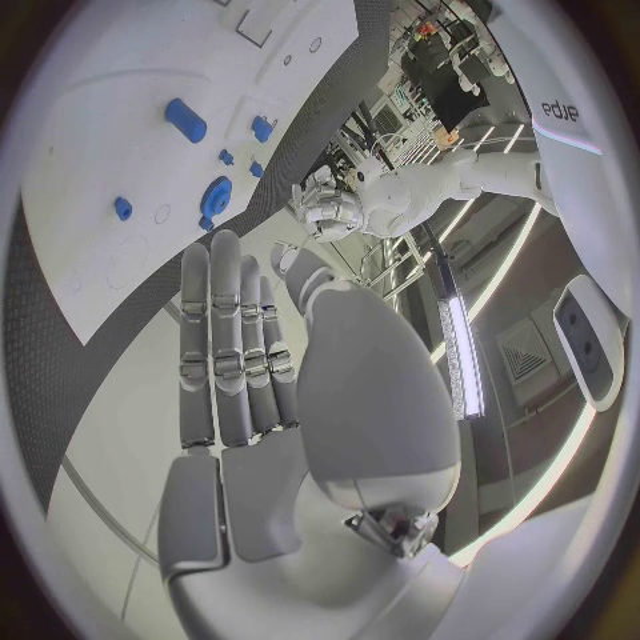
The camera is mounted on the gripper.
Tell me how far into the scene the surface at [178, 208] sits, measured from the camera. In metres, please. 0.189 metres.
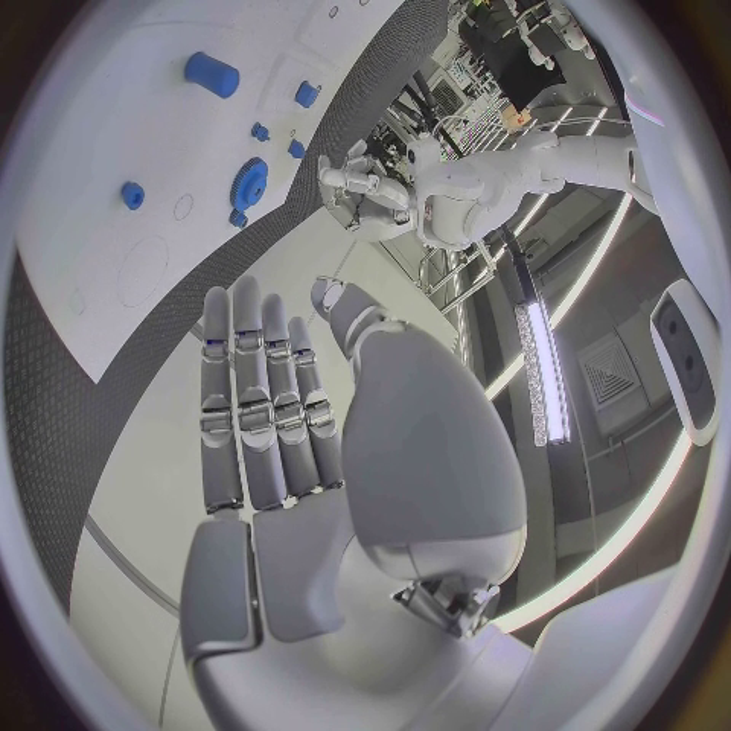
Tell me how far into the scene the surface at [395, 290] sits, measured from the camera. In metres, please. 1.339 metres.
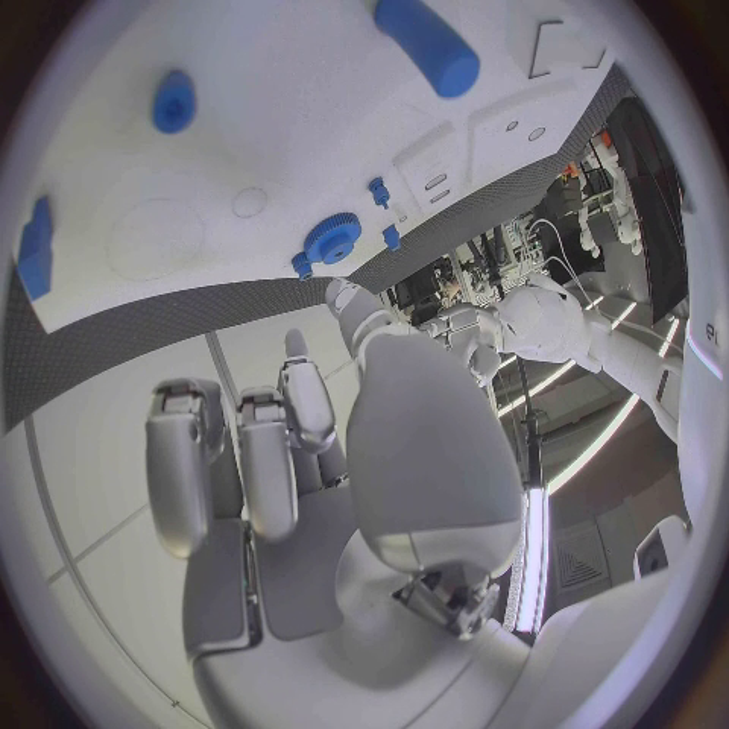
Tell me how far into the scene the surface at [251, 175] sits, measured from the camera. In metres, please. 0.089 metres.
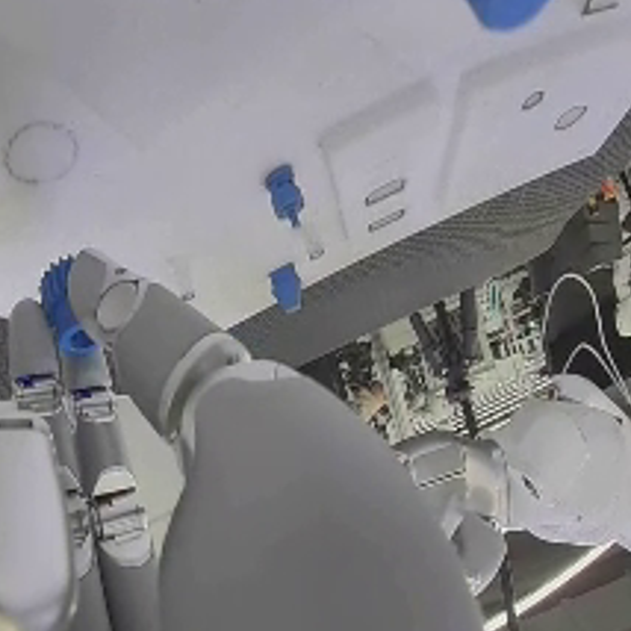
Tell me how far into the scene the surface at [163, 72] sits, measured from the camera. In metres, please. 0.105 metres.
